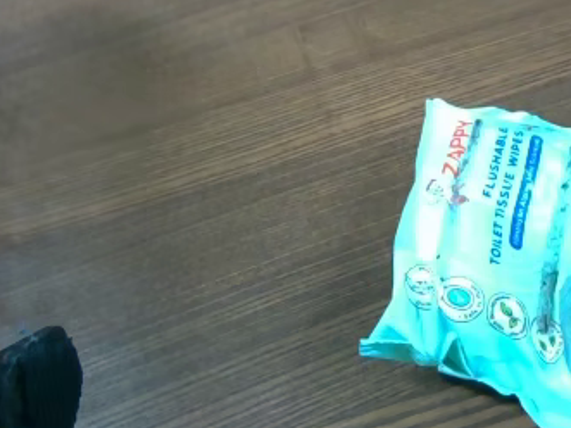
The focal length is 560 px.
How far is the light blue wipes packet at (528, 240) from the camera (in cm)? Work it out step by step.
True span ≈ 9.2 cm
Edges: (489, 384), (560, 128)
Span in pixels = √((560 - 489)² + (384 - 128)²) = 266 px
Distance = focal length · true span / span in pixels = 560 · 9.2 / 266 = 19.4 cm
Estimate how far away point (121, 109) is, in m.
0.30
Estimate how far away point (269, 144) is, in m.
0.27
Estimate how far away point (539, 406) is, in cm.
17.7
